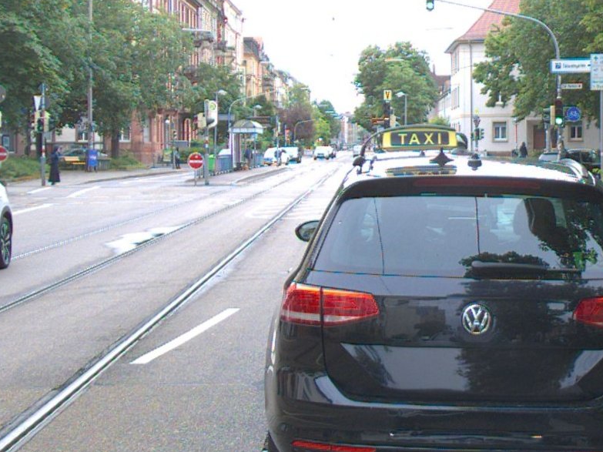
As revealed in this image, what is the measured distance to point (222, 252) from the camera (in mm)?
18373

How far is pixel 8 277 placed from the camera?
50.2 feet

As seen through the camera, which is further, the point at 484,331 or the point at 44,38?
the point at 44,38

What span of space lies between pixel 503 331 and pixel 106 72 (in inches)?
2688

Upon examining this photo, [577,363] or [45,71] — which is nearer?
[577,363]

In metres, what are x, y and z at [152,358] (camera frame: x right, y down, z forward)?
(-1.07, 0.91, 9.24)

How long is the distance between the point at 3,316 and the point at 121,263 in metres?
5.19

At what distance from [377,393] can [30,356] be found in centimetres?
506

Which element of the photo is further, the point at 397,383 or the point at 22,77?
the point at 22,77

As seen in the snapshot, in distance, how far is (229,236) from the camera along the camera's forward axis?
21.6 m

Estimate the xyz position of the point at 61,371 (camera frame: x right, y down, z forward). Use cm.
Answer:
(-161, 93, 873)

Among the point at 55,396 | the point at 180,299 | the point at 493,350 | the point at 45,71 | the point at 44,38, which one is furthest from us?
the point at 44,38

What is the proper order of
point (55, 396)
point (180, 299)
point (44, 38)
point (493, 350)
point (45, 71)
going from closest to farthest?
1. point (493, 350)
2. point (55, 396)
3. point (180, 299)
4. point (45, 71)
5. point (44, 38)

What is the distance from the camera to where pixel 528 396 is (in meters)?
4.61

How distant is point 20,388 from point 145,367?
90cm

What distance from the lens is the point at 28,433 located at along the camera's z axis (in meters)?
7.00

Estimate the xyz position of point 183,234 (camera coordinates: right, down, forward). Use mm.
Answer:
(-2072, 129, 22490)

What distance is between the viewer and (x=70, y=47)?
6667 cm

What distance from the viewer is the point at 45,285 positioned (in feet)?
48.1

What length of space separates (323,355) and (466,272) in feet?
2.03

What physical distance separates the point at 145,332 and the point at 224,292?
2.75m

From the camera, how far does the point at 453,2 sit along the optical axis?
127 feet

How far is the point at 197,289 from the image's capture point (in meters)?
13.9
